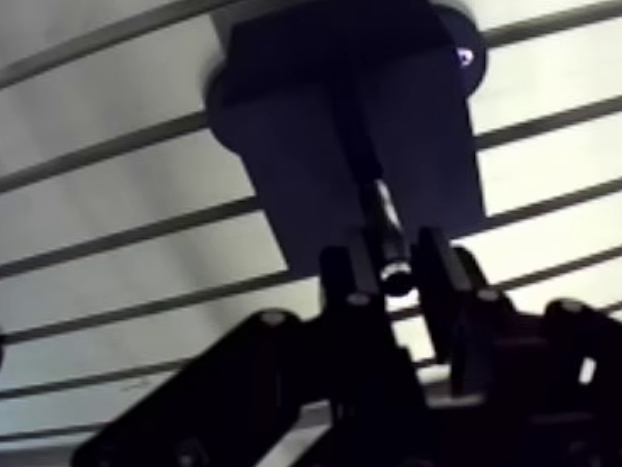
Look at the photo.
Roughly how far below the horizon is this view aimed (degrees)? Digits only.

50

